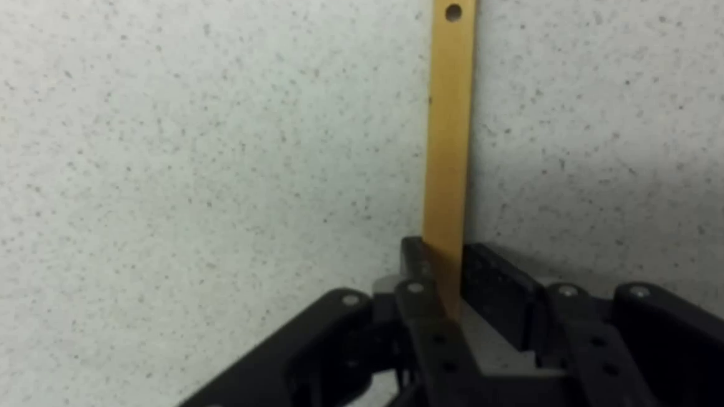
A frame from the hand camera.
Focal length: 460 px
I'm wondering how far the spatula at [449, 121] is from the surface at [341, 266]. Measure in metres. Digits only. 0.067
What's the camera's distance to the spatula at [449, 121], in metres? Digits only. 0.152
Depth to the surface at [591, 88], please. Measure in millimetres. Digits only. 149
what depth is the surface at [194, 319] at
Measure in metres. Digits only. 0.187
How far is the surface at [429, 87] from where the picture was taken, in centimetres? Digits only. 15.1
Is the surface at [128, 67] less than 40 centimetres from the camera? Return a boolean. true
